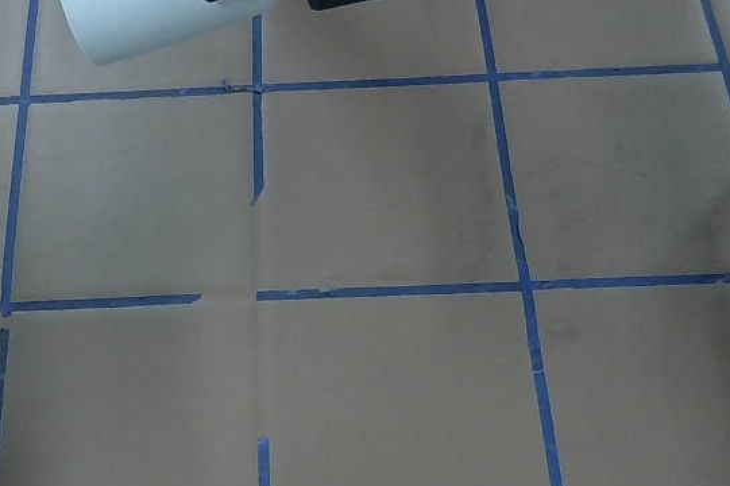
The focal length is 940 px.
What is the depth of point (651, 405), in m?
0.821
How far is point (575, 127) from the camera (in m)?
0.944
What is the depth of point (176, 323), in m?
0.873
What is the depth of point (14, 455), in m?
0.832
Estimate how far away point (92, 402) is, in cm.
85.1
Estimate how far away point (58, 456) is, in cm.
83.2
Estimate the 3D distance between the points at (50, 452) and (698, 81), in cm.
73.4
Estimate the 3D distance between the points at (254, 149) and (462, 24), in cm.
26.5
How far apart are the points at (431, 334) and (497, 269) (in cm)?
9.3
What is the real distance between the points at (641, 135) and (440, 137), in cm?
19.9
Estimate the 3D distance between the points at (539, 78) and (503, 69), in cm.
3.7
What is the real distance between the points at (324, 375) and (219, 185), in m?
0.227
